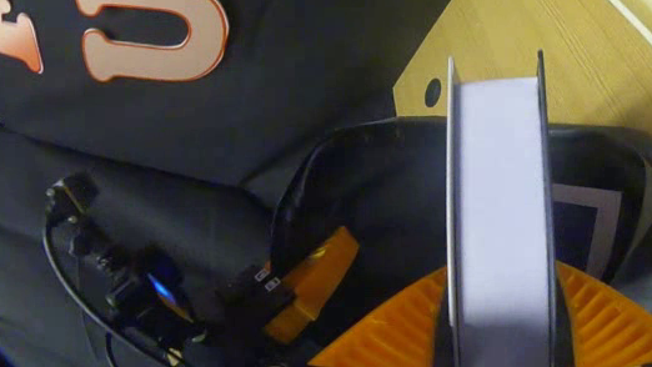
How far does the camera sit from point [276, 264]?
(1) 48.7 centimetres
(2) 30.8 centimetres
(2)
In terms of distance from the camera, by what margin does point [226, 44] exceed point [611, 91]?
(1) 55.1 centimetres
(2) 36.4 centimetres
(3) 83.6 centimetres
(2)
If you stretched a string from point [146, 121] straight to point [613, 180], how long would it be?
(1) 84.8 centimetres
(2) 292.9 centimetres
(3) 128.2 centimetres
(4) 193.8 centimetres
(1)
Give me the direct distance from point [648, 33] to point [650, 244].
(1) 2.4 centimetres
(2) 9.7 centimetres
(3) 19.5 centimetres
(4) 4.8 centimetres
(3)
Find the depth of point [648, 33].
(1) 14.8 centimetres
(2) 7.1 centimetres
(1)
